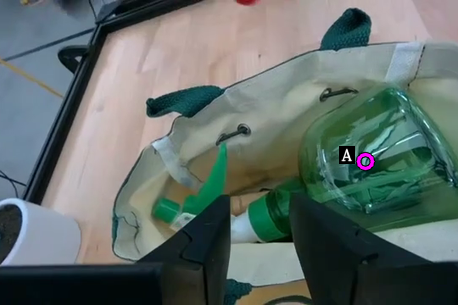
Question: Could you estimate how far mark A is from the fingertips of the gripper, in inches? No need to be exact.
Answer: 4

